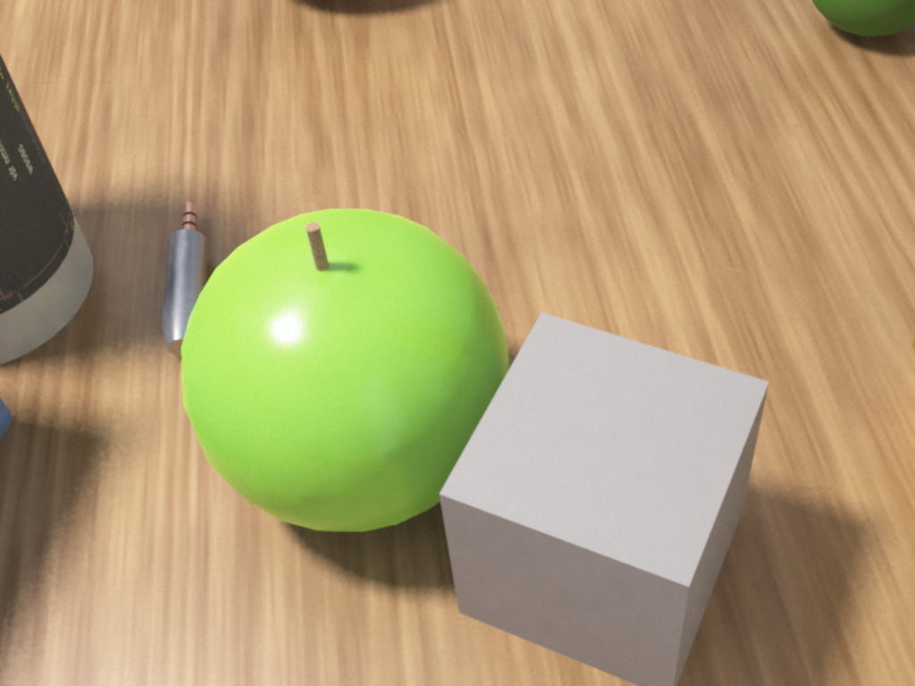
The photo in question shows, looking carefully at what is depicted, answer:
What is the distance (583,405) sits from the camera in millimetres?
206

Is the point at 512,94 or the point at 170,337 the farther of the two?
the point at 512,94

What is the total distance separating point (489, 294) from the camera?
22.8 centimetres

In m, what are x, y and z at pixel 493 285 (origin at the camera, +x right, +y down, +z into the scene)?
(0.009, -0.014, 0.286)

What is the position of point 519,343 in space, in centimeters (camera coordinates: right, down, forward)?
(1.5, 0.0, 27.3)

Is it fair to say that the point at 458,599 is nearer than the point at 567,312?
Yes

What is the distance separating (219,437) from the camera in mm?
213

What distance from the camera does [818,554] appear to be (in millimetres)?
233

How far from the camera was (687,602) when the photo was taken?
0.188 meters

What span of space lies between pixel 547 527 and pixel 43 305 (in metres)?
0.149

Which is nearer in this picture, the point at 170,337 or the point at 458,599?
the point at 458,599

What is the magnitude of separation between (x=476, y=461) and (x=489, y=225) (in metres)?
0.111

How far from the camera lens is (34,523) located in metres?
0.252

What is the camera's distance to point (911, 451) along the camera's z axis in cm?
24.6

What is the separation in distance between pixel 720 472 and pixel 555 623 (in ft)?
0.144

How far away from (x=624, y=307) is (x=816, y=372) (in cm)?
4.6

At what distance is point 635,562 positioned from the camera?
0.186 metres

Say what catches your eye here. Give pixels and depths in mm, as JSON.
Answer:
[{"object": "block", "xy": [601, 498], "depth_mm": 194}]
